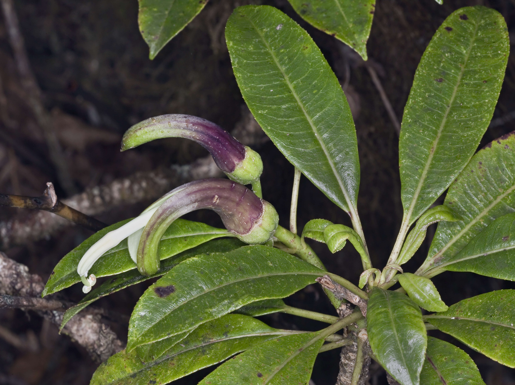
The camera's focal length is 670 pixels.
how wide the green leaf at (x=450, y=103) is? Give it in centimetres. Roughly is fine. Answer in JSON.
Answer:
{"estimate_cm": 3}
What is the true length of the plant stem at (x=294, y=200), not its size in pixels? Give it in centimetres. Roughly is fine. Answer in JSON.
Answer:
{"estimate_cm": 2}
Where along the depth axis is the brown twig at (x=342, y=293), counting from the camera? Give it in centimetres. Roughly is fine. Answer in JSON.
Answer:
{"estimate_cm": 21}
